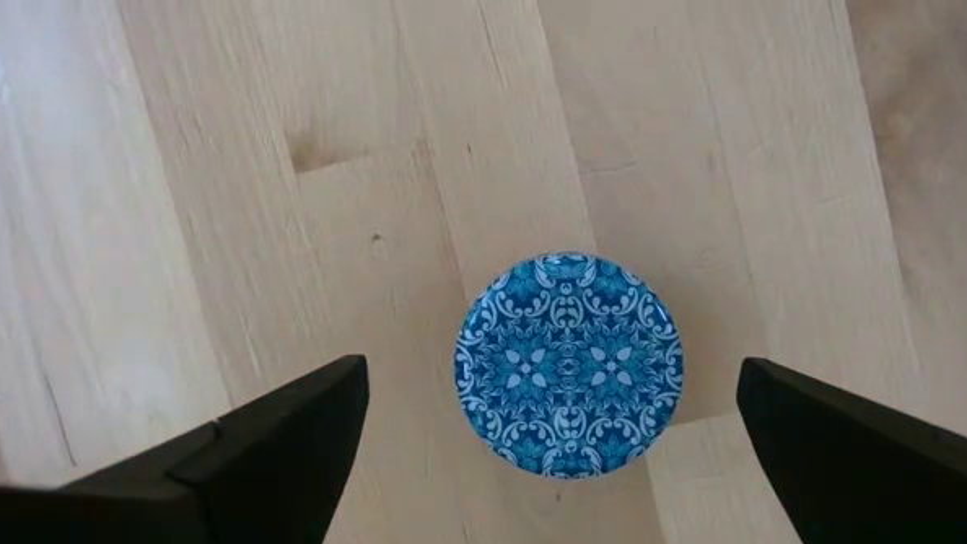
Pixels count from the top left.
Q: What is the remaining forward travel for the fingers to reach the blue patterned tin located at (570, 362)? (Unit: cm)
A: 2.9 centimetres forward.
